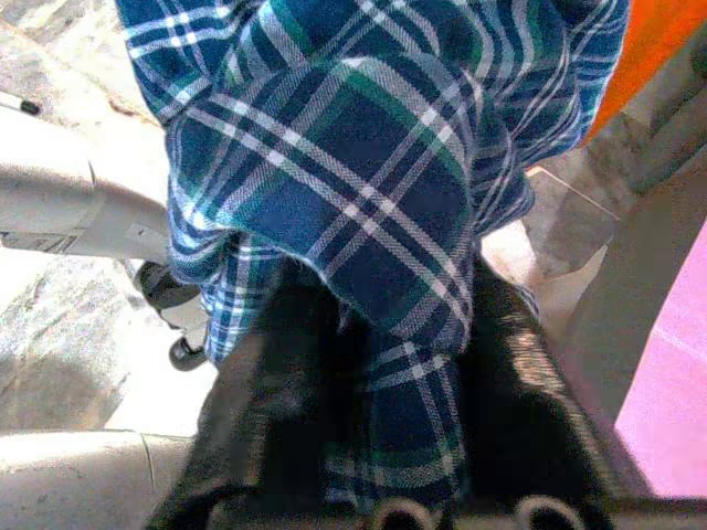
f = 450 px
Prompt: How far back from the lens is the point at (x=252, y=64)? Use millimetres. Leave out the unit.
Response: 79

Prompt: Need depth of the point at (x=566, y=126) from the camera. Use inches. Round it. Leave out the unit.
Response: 4

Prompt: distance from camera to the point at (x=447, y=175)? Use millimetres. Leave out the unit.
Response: 62

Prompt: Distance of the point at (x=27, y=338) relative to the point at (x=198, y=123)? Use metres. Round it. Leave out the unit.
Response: 0.96

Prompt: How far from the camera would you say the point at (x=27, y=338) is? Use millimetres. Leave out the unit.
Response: 825

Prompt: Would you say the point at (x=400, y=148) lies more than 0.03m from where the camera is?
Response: Yes.

